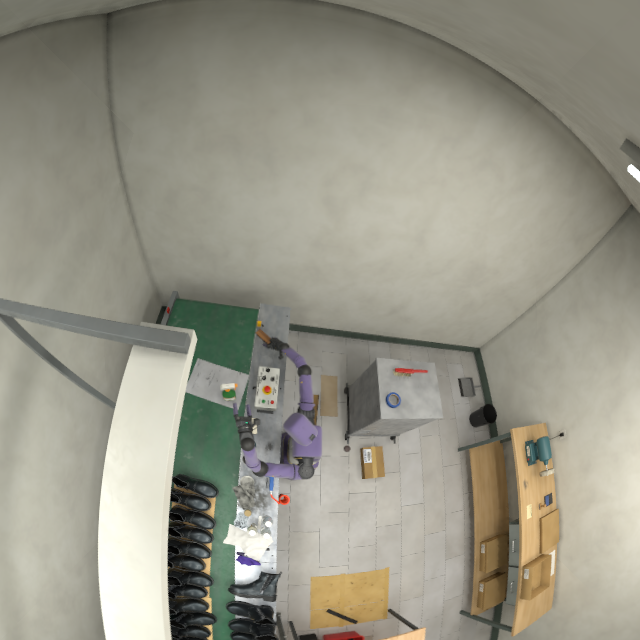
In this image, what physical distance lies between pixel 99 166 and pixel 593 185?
3.332 meters

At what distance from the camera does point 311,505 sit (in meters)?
2.012

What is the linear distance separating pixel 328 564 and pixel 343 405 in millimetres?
1555

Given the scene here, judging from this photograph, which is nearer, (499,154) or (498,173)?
(499,154)

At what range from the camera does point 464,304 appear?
2478 mm

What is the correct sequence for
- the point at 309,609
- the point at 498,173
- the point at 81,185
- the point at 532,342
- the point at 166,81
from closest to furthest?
the point at 166,81, the point at 81,185, the point at 498,173, the point at 309,609, the point at 532,342

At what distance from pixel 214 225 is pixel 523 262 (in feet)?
8.323

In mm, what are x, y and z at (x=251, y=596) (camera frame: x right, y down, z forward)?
(-358, 1446, 889)

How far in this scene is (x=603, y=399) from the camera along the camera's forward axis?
1398 mm

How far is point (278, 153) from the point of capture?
1.335 metres

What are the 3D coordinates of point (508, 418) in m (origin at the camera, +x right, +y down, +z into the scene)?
(2.174, 1.136, 2.525)

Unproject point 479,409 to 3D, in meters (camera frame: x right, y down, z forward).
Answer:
(1.826, 1.024, 2.681)

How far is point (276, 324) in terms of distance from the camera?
6.319ft

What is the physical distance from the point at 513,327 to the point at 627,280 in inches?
60.60

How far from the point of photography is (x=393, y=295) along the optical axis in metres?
2.399

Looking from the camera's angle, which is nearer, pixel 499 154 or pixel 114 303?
pixel 499 154

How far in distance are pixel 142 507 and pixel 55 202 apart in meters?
1.408

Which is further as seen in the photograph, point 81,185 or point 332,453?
point 332,453

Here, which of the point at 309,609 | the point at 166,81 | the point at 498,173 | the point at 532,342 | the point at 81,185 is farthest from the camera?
the point at 532,342

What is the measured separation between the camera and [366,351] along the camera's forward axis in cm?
298.4

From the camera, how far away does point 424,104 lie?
1.041 meters

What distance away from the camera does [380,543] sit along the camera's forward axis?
6.229 feet

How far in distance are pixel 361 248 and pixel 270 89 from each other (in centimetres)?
124.6
